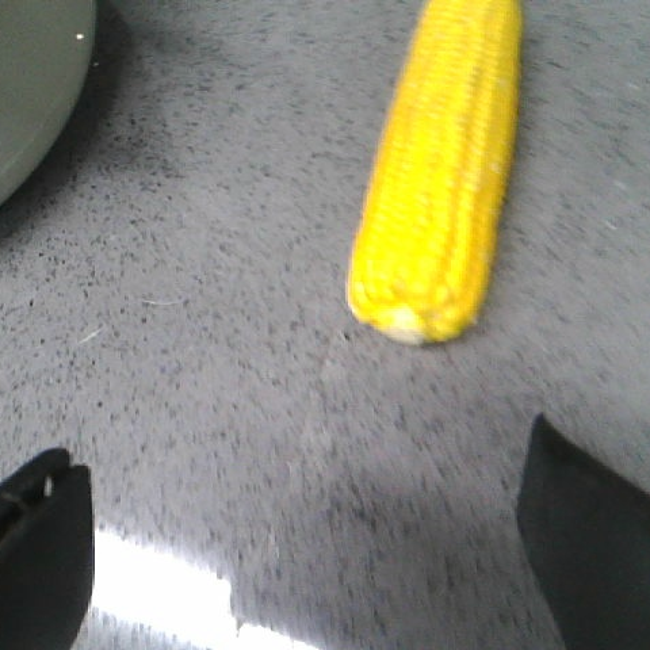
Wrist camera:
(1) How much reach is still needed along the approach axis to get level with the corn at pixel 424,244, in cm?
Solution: Approx. 12.3cm.
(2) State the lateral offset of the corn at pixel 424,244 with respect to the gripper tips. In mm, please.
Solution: Right 42mm.
